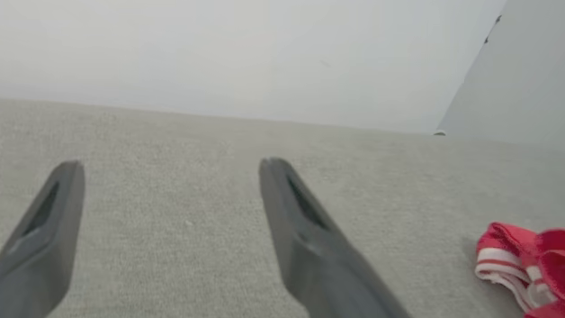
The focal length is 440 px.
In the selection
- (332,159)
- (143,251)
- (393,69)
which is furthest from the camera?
(393,69)

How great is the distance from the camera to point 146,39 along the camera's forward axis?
55.2 centimetres

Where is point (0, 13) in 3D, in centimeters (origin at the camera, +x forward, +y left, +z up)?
(45.4, 33.0, 17.0)

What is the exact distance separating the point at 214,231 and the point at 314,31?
0.445 metres

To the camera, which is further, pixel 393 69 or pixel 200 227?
pixel 393 69

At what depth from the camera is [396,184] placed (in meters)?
0.414

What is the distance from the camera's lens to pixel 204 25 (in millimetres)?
578

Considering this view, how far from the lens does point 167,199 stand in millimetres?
301

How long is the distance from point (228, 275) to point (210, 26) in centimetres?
40.9

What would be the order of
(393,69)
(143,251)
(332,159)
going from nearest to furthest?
1. (143,251)
2. (332,159)
3. (393,69)

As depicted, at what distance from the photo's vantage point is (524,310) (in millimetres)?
326

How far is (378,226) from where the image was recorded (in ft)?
1.151

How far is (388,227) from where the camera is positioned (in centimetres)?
35.3

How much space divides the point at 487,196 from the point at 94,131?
0.347m

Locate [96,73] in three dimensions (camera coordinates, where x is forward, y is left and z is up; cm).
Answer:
(54.8, 24.3, 11.2)

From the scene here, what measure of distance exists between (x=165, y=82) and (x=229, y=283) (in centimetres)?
40.7

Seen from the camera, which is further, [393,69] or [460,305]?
[393,69]

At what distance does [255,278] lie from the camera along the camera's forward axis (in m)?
0.267

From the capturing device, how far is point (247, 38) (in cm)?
61.8

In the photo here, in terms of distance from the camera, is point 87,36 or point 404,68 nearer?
point 87,36

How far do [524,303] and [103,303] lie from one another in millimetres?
257

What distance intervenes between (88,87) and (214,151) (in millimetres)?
288

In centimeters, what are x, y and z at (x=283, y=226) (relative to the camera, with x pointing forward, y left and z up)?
(9.3, 0.0, -1.3)
